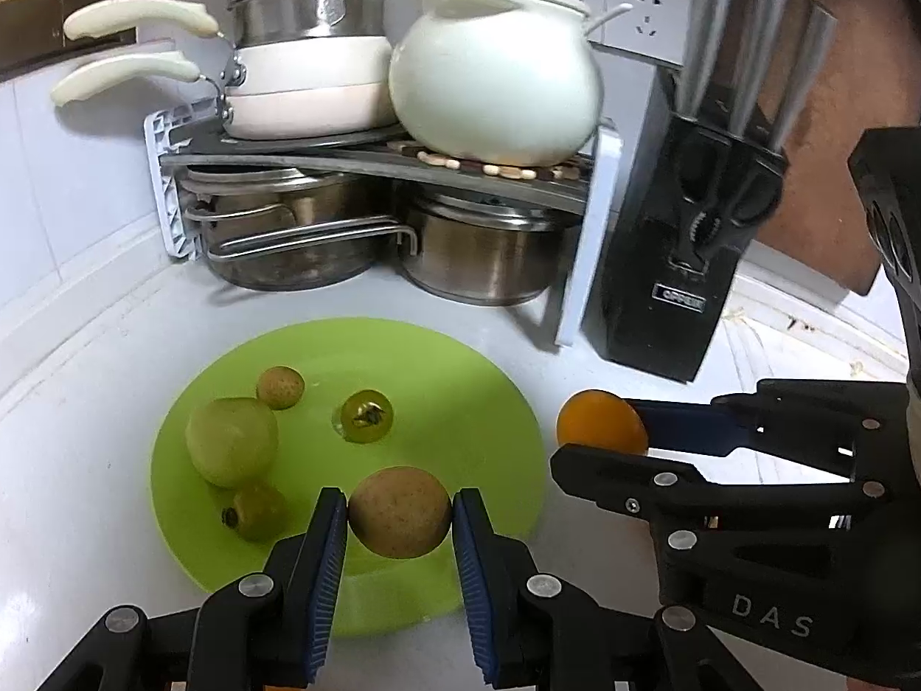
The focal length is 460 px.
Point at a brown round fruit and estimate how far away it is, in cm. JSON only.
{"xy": [397, 512], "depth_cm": 11.4}
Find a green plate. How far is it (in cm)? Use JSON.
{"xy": [463, 425], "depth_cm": 26.8}
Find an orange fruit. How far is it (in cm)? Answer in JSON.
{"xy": [594, 419], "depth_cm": 14.9}
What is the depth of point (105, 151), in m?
0.316
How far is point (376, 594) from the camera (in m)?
0.184
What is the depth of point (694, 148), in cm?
20.0
